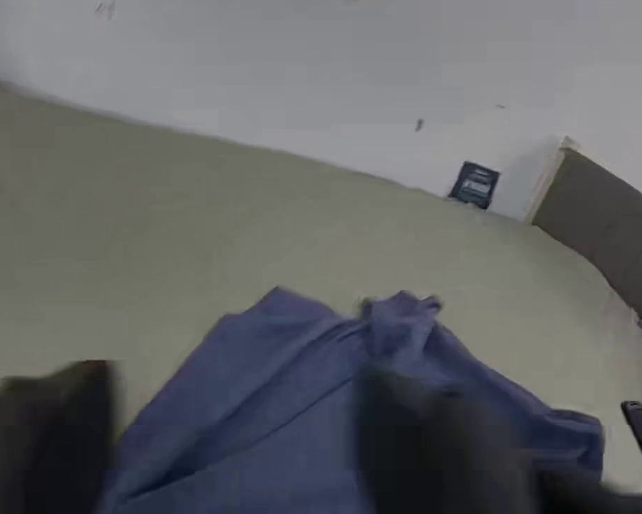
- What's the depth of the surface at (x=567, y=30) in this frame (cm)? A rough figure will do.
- 109 cm
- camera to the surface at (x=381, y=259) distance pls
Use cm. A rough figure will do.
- 74 cm
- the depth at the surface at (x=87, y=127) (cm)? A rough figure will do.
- 77 cm
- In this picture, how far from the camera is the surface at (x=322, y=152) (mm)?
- 1165 mm
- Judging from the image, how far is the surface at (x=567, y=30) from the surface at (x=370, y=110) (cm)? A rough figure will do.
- 82 cm
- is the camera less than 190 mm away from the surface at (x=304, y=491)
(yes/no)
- no
